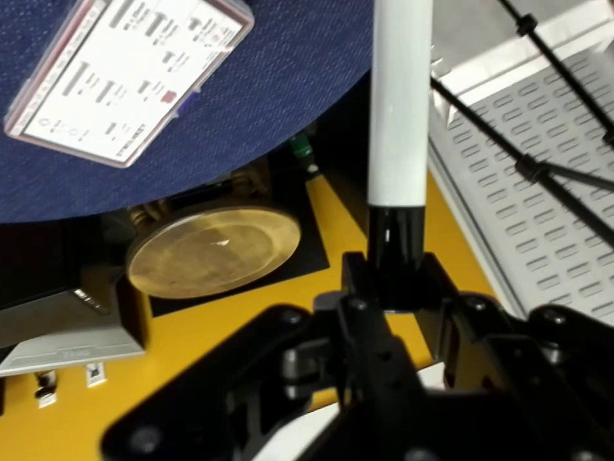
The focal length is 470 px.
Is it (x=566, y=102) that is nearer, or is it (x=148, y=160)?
(x=148, y=160)

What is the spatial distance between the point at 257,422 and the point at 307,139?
69.12 inches

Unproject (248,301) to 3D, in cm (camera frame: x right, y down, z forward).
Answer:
(-22.6, 27.2, 180.5)

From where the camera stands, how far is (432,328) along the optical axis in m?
0.143

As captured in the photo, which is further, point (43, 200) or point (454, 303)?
point (43, 200)

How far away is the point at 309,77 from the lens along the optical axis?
16.79 inches

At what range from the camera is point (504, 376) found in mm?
92

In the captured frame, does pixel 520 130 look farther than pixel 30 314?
Yes

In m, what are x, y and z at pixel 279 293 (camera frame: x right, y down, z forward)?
(-0.102, 0.237, 1.760)

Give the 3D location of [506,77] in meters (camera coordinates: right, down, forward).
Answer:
(0.509, -0.391, 1.209)

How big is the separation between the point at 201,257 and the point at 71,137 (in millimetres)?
644

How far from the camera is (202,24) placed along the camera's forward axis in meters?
0.310

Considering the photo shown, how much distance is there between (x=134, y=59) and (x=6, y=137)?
0.451 ft

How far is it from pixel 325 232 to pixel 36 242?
908 millimetres

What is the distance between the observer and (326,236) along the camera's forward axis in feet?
5.528

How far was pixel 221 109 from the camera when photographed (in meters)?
0.416

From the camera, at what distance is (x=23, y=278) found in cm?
123.6

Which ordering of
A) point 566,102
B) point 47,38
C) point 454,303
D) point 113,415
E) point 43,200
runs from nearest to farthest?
point 454,303
point 47,38
point 43,200
point 566,102
point 113,415

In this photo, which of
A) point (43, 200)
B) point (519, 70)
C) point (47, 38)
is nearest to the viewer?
point (47, 38)

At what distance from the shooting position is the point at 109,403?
1753 millimetres

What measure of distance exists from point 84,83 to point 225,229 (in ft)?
2.003

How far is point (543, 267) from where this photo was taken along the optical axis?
1.365 m

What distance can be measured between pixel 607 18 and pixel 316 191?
40.30 inches
